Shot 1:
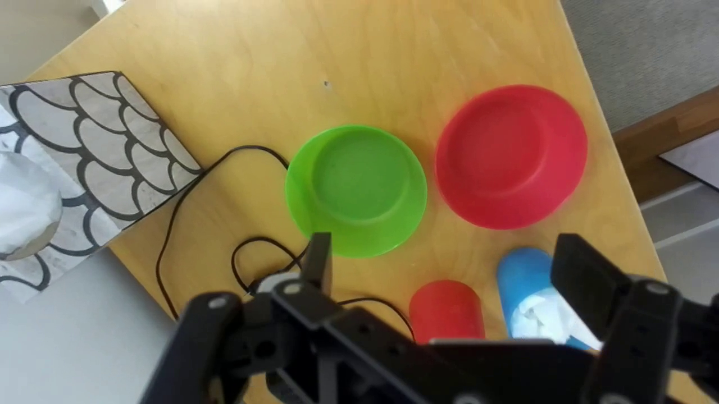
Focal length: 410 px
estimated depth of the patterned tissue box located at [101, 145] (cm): 29.8
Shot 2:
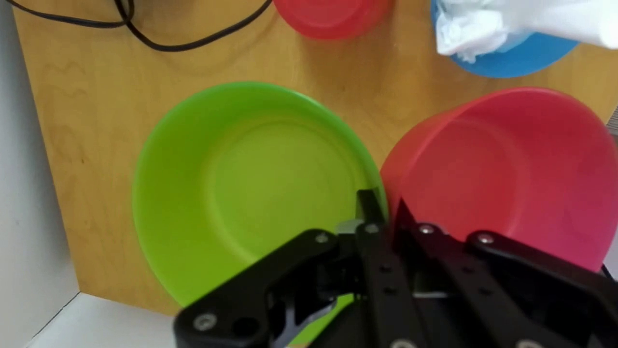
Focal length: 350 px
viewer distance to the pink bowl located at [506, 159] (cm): 19.7
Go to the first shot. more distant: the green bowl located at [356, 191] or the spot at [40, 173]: green bowl located at [356, 191]
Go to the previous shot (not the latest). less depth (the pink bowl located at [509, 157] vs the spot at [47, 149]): spot at [47, 149]
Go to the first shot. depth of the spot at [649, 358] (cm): 8.2
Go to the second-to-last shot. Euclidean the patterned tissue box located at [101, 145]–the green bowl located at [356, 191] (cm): 20.7
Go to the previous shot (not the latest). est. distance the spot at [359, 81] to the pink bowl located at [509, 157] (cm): 15.0
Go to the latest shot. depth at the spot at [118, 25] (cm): 28.6
